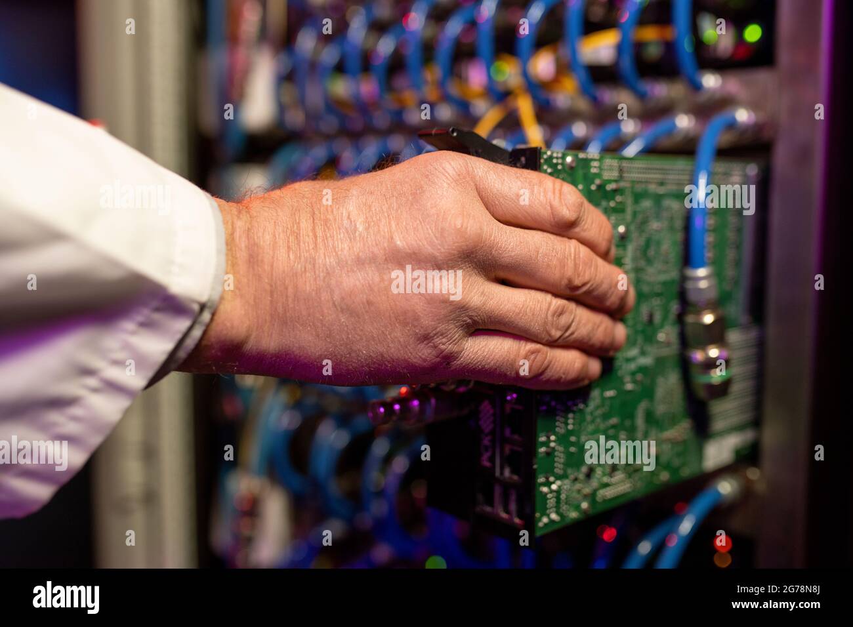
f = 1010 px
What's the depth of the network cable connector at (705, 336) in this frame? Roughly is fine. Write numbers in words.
five hundred fifty-two millimetres
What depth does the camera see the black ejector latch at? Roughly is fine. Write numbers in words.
five hundred eleven millimetres
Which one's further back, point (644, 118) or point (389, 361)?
point (644, 118)
